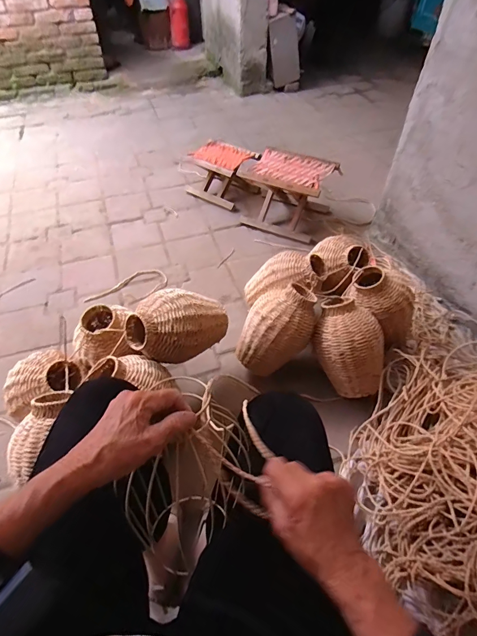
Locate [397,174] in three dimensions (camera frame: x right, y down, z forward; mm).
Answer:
(578, -523, 1300)

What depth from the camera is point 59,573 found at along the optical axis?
1.535 feet

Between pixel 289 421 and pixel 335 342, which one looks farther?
pixel 335 342

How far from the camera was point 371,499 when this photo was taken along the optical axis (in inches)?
32.40

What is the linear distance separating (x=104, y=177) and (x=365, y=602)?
195.1 cm

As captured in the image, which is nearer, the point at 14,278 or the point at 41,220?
the point at 14,278

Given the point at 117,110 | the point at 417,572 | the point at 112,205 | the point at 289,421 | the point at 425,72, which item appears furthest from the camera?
the point at 117,110

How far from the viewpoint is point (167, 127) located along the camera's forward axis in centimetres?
226.5

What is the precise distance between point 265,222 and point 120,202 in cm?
71.0

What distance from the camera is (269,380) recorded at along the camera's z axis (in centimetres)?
104.6

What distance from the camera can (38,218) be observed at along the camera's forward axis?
5.211ft

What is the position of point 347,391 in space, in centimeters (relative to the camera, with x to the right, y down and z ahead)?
(29.0, 19.4, 94.7)

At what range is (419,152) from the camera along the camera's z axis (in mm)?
1190

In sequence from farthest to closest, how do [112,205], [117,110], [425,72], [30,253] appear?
[117,110], [112,205], [30,253], [425,72]

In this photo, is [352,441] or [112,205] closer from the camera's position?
[352,441]

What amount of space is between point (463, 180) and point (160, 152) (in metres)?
1.59

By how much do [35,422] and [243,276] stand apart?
0.86 m

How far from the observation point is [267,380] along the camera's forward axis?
41.15 inches

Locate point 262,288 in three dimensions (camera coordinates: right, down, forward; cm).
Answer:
(7.1, -8.7, 106.4)

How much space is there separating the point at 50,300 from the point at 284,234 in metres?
0.94

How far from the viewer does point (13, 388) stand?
2.565ft

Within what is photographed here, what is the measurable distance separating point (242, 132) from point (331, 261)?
1.72m

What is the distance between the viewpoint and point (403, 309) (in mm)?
981
